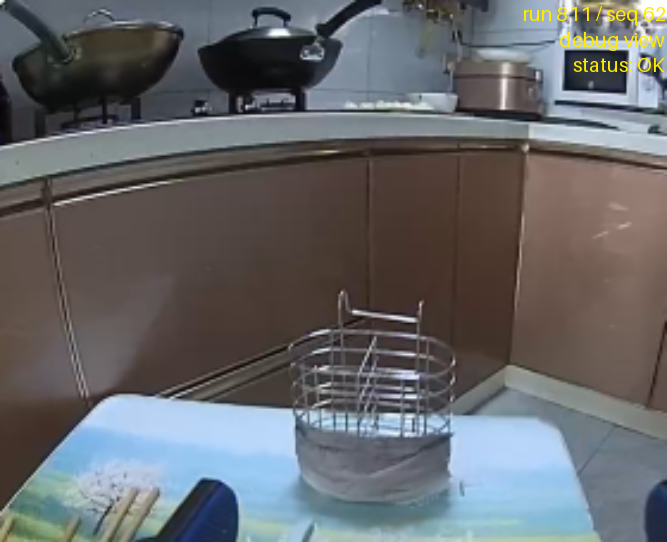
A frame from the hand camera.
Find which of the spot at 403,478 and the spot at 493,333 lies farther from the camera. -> The spot at 493,333.
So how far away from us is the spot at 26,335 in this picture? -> 22.6 in.
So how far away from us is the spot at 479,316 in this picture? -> 51.2 in.
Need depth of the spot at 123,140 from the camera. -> 24.2 in.
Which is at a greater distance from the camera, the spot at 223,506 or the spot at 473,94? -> The spot at 473,94.
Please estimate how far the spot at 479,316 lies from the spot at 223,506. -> 49.6 in.
